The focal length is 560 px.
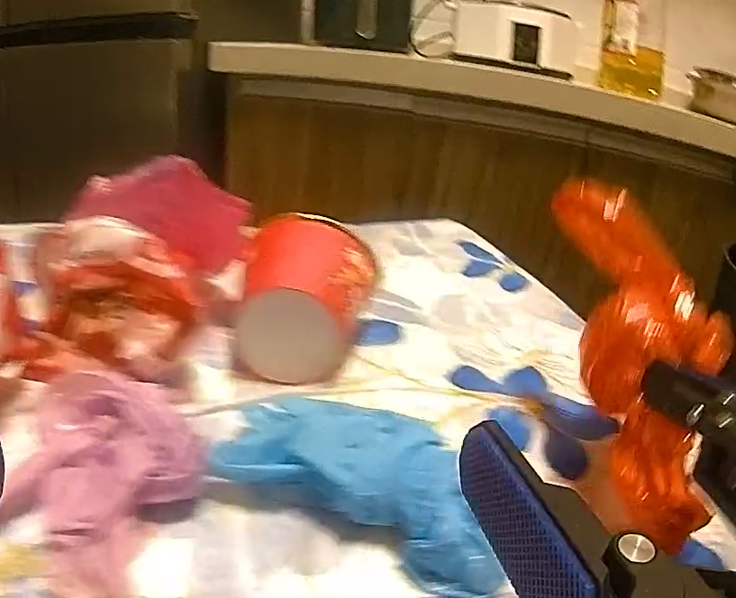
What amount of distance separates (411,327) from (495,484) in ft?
0.81

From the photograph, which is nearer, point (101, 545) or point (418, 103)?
point (101, 545)

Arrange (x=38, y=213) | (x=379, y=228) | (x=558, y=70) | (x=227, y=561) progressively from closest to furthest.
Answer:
(x=227, y=561) < (x=379, y=228) < (x=38, y=213) < (x=558, y=70)

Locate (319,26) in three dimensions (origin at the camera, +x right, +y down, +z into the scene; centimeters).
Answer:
(-8.2, -58.7, 110.4)

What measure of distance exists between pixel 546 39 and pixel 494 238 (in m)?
0.42

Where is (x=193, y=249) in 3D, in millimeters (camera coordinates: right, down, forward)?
(-95, -27, 292)

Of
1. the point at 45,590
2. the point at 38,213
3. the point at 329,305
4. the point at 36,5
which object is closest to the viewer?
the point at 45,590

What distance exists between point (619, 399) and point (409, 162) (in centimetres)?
72.0

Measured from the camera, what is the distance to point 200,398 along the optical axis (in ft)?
0.80

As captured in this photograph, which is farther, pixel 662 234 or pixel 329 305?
pixel 662 234

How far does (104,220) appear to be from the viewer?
8.82 inches

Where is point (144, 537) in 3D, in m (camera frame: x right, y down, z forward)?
(-0.073, 0.083, 0.168)

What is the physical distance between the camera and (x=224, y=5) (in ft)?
2.81

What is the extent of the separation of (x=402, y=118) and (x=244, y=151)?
0.28m

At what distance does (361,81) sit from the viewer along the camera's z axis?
2.741ft

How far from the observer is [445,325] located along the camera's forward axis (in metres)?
0.38

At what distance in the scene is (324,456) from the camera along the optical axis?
0.19 m

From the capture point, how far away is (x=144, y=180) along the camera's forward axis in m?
0.27

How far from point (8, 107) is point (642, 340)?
40.15 inches

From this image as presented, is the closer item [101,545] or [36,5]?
[101,545]

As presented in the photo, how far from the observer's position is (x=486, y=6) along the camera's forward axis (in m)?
0.97

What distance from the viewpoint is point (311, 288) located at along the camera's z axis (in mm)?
246

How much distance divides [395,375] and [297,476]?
0.10 meters
